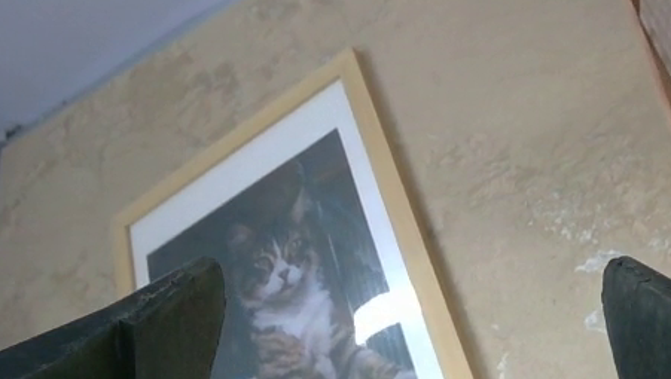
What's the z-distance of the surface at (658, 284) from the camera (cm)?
I'd estimate 11.4 cm.
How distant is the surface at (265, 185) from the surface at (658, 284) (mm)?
approx 530 mm
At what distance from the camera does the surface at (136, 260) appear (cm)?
71.2 cm.
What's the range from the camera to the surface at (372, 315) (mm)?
I'd say 511 mm.
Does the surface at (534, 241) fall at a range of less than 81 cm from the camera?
yes
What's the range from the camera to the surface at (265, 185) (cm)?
62.9 cm.
